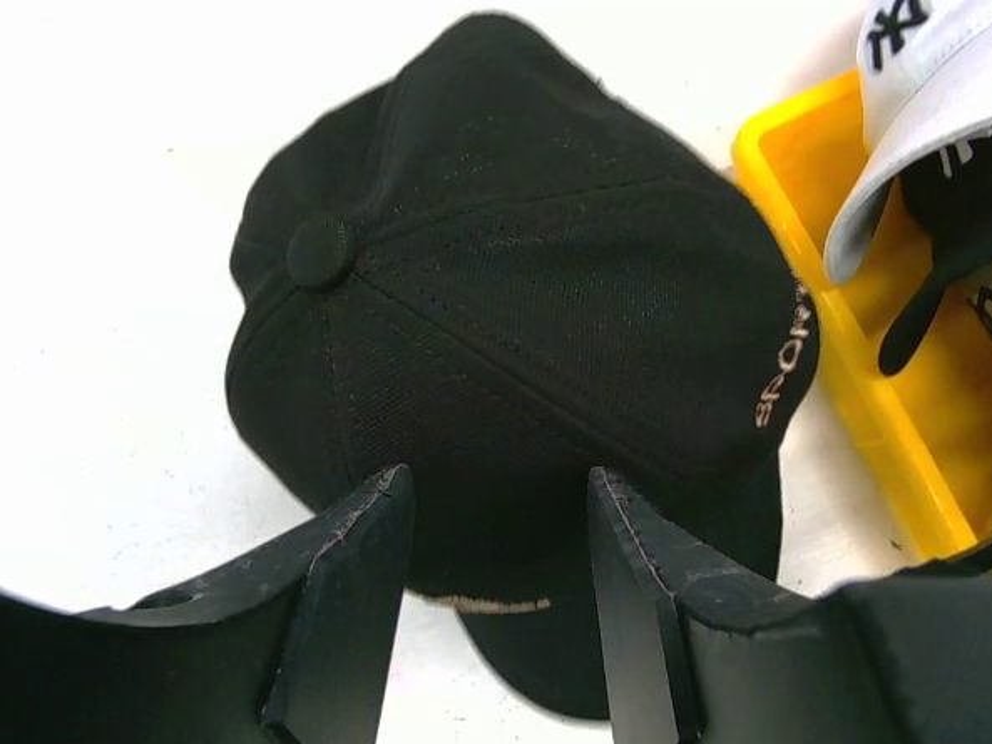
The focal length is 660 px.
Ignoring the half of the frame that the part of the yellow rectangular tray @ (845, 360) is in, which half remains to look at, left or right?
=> Left.
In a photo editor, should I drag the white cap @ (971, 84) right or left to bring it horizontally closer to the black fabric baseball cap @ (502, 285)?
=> Left.
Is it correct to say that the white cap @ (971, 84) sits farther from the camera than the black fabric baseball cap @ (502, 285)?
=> Yes.
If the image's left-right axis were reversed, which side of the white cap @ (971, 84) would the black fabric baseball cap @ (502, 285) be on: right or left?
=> Right.
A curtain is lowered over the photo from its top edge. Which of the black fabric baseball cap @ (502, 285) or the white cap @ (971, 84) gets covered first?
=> The white cap.
